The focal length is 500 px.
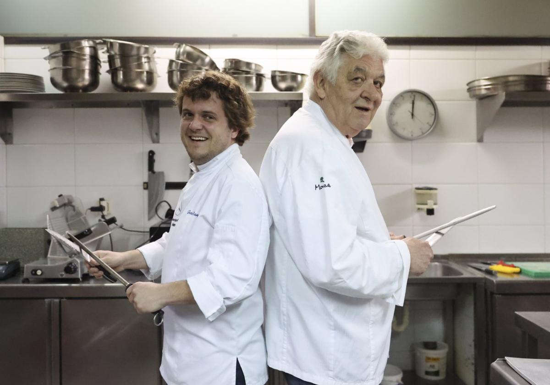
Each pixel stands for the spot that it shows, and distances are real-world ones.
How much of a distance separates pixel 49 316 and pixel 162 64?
1.44 meters

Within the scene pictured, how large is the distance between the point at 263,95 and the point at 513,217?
1582mm

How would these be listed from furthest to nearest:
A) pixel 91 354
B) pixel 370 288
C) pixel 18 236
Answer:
pixel 18 236 > pixel 91 354 > pixel 370 288

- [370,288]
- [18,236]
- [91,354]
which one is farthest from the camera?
[18,236]

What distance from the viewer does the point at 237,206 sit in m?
1.27

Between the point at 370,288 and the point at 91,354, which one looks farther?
the point at 91,354

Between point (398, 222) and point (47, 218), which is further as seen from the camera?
point (398, 222)

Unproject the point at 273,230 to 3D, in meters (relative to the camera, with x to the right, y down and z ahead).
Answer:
(0.00, 0.10, 1.37)

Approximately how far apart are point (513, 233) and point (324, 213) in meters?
2.03

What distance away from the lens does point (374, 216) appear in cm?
134

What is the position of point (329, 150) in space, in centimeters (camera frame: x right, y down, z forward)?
(14, -11, 128)

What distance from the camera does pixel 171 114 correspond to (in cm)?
280

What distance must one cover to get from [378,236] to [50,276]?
159 cm

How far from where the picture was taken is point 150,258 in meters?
1.59

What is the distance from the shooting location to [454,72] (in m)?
2.84

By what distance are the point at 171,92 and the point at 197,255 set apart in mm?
1368

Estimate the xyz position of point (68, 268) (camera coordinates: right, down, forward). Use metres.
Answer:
(-0.93, 0.34, 2.25)

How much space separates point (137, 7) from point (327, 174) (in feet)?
6.70

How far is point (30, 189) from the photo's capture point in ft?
9.09

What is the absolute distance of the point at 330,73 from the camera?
1.41m

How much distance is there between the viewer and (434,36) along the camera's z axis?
283 cm

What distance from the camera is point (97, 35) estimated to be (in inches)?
110

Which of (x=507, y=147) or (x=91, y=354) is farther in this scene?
(x=507, y=147)
